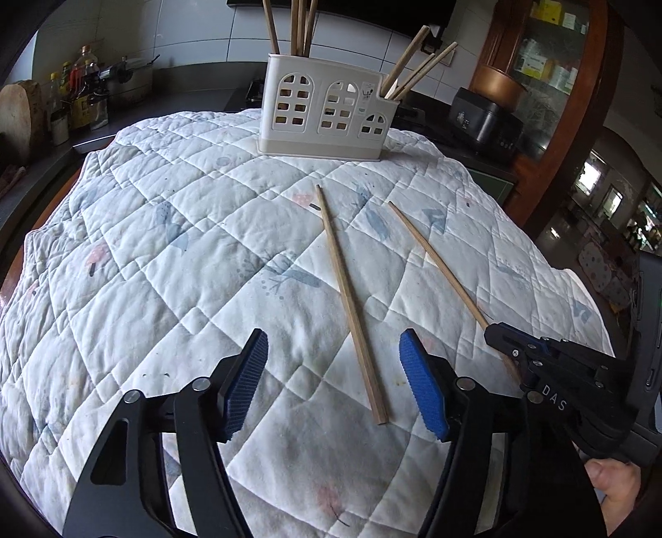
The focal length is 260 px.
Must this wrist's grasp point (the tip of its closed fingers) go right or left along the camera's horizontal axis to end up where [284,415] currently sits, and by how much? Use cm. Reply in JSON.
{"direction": "left", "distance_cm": 2.7}

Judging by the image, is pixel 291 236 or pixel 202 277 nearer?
pixel 202 277

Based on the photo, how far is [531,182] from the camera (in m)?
0.80

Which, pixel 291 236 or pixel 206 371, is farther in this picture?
pixel 291 236

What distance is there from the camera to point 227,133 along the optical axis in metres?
0.35

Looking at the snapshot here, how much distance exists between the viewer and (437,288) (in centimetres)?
21.3

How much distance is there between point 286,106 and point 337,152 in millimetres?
105

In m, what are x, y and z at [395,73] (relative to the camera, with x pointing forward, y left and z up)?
(0.251, -0.078, 0.249)

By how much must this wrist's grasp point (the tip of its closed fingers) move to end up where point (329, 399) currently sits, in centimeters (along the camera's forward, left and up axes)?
(0.1, 0.2, -3.9)

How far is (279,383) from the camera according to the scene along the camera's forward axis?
131mm

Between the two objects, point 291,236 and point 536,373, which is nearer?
point 536,373

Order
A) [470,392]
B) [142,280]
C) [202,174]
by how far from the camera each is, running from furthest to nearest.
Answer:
[202,174] → [142,280] → [470,392]

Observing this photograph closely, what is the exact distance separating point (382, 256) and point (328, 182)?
0.418ft

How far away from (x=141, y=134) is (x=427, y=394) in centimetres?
54.4

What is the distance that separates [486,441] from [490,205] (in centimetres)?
44.4

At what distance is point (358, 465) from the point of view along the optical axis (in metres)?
0.10

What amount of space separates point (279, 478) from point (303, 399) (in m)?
0.05

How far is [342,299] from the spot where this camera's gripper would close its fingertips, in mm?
53

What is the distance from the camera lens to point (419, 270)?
0.22 m

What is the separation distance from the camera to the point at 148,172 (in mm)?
244

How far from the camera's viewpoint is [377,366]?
15.1 centimetres

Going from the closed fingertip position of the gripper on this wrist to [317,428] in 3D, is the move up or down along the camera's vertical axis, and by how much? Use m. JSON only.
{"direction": "down", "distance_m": 0.052}

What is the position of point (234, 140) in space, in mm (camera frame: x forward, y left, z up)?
(337, 154, 196)

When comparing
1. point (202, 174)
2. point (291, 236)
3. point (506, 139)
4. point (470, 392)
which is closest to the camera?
point (470, 392)

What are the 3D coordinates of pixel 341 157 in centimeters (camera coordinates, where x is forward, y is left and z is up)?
(35.6, -1.0, 16.4)

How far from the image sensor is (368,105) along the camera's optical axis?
300mm

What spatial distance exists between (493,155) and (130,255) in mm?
1127
